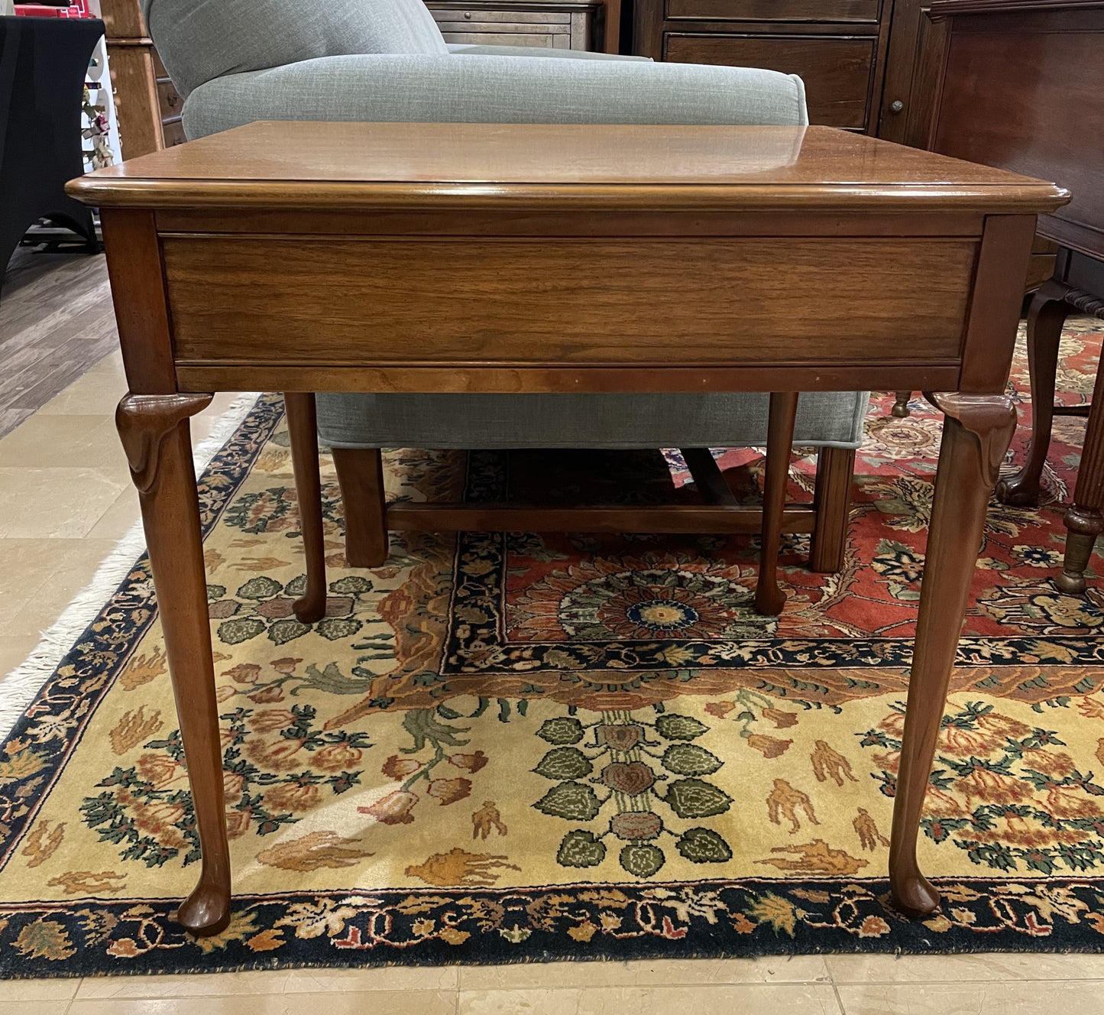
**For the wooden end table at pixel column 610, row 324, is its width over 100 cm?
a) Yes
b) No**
b)

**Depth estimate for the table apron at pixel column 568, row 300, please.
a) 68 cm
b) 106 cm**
b)

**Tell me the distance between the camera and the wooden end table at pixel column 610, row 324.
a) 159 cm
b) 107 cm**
b)

